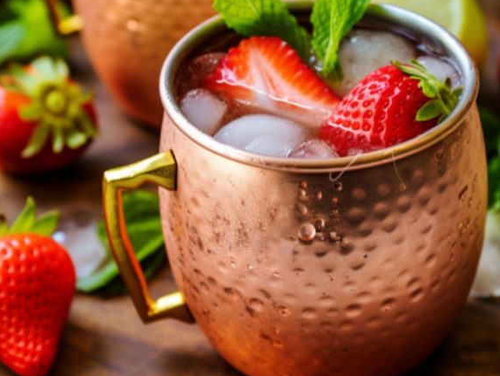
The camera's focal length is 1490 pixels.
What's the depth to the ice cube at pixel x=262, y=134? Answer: 39.3 cm
